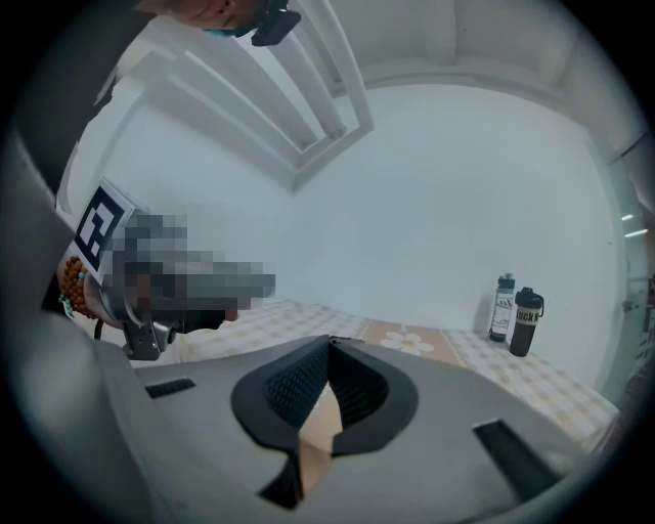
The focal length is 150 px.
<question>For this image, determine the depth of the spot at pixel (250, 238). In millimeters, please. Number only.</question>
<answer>728</answer>
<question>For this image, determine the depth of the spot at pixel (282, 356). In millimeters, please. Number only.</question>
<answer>73</answer>
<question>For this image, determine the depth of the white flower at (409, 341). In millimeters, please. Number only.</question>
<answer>450</answer>
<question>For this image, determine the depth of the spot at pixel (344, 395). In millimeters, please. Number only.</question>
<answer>81</answer>
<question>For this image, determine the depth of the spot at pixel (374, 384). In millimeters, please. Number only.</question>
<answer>60</answer>
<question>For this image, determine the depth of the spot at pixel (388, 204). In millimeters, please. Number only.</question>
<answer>701</answer>
